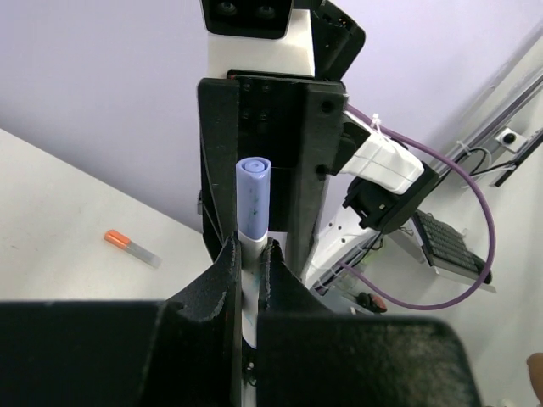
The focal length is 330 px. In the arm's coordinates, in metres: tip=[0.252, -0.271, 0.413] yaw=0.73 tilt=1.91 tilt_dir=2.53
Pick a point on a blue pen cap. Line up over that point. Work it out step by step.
Blue pen cap: at (253, 170)
Where the gripper would land: below the image
Gap right in the image ≈ -0.023 m
Gap up in the image ≈ -0.015 m (as if seen from straight overhead; perspective puts the point's pixel above the landing spot)
Image right, in the arm's axes = (cos(yaw), sin(yaw)) = (cos(0.73), sin(0.73)) = (0.745, 0.667)
Image up, in the arm's axes = (-sin(yaw), cos(yaw)) = (-0.667, 0.745)
Move = gap right × image right + gap up × image up = -0.023 × (0.745, 0.667) + (-0.015) × (-0.667, 0.745) = (-0.007, -0.027) m
Target = tip + move = (0.252, -0.271) + (-0.007, -0.027) = (0.245, -0.298) m
Length of the move = √((-0.007)² + (-0.027)²) = 0.028 m
Lined up before the move (within 0.02 m)? 0.028 ≥ 0.02, so no
